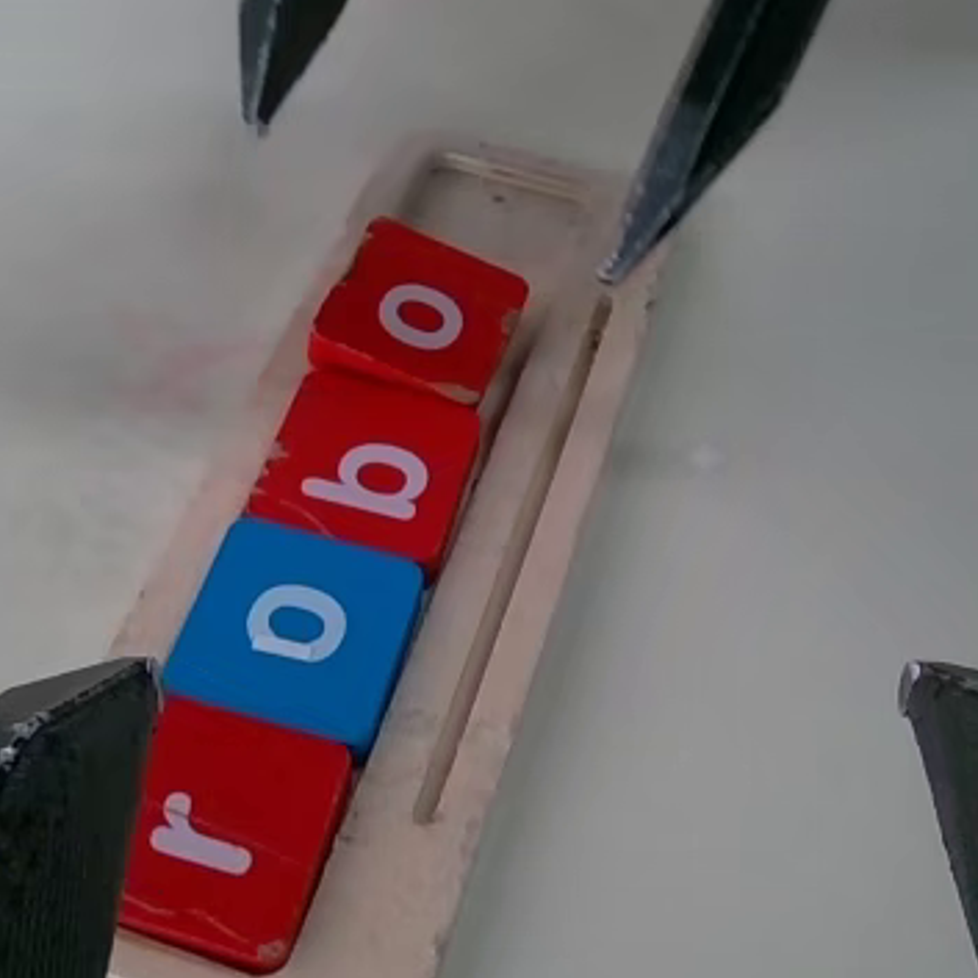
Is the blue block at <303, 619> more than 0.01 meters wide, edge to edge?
yes

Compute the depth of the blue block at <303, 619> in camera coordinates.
0.16 meters

